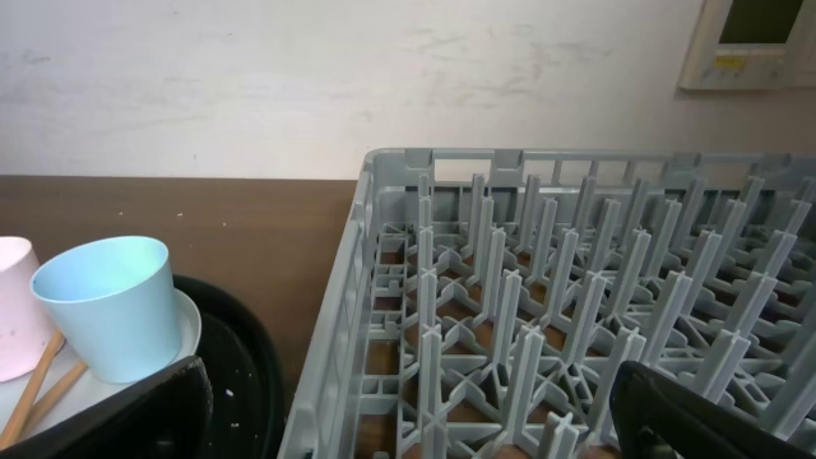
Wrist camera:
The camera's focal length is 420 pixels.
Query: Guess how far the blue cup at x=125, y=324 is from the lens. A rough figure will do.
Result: 26 centimetres
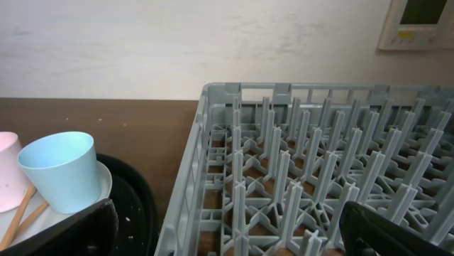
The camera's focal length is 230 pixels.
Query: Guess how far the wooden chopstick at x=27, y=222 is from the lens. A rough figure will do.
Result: 27 centimetres
